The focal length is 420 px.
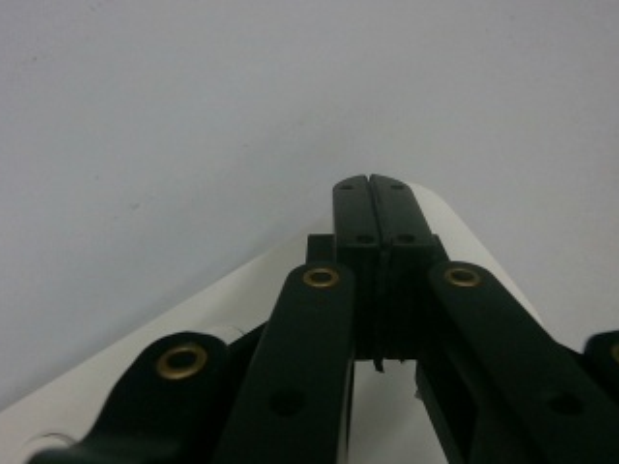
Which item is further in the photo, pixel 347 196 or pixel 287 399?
pixel 347 196

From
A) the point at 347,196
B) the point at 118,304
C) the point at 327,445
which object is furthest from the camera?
the point at 118,304

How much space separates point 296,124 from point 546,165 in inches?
3.99

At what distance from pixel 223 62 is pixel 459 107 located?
0.101 metres

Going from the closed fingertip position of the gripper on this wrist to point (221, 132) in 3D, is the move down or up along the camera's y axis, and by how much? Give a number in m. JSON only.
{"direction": "up", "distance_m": 0.034}

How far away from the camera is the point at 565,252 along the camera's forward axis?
0.148 metres

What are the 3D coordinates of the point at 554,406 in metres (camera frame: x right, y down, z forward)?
(0.029, 0.021, 0.048)

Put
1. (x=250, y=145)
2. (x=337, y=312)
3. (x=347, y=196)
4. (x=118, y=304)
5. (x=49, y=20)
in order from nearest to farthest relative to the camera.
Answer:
(x=337, y=312) < (x=347, y=196) < (x=118, y=304) < (x=250, y=145) < (x=49, y=20)

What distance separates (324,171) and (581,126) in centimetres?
11.3

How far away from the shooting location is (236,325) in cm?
10.5

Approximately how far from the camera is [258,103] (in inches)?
6.71

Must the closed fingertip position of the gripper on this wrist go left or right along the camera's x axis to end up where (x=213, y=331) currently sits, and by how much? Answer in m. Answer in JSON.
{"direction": "left", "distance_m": 0.035}

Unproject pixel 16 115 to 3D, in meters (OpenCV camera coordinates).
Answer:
(-0.110, -0.044, 0.166)

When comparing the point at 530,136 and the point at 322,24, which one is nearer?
the point at 530,136

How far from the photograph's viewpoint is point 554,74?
7.12 inches

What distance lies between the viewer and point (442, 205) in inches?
4.69

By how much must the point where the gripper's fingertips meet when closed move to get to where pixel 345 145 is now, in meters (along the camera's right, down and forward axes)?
(0.002, -0.029, 0.056)

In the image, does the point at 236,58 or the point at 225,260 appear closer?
the point at 225,260

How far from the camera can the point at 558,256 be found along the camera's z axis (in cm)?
14.7

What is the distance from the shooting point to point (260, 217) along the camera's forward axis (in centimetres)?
15.1

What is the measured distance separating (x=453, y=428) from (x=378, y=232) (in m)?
0.038

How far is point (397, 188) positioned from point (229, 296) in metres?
0.051

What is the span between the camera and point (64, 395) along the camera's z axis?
0.328 feet

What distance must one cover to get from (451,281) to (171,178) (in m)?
0.116

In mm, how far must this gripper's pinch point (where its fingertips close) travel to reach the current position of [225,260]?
57

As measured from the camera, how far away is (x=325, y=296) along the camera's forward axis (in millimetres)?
71

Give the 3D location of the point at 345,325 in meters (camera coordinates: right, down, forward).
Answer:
(0.006, 0.014, 0.064)
